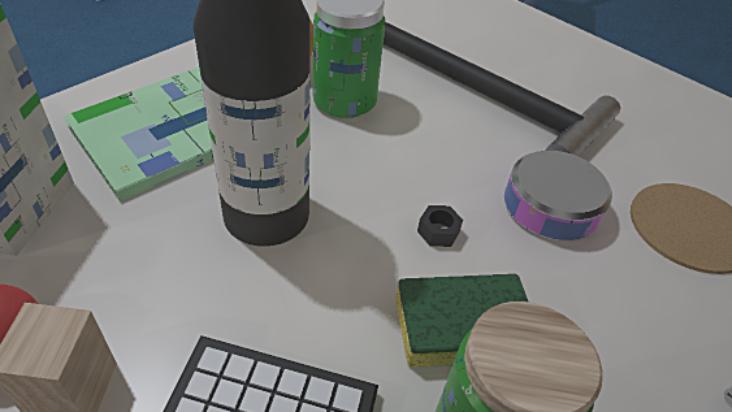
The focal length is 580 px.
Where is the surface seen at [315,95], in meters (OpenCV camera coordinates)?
(-0.054, -0.116, 0.600)

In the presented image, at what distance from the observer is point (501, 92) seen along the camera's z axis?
62.3 cm

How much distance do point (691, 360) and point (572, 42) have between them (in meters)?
0.439

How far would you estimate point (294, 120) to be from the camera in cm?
39.9

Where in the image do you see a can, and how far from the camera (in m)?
(557, 195), 0.497 m

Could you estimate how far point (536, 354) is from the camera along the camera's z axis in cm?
28.6

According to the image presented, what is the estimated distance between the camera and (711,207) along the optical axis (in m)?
0.546

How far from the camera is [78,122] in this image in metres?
0.549

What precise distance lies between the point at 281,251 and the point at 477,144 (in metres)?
0.237

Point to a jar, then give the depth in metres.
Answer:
[516,395], 0.270 metres

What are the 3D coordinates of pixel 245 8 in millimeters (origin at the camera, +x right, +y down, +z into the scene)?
(-72, -117, 334)

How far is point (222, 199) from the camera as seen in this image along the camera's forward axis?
1.510 ft

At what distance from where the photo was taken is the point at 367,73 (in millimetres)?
565

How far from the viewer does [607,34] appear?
197.2 centimetres
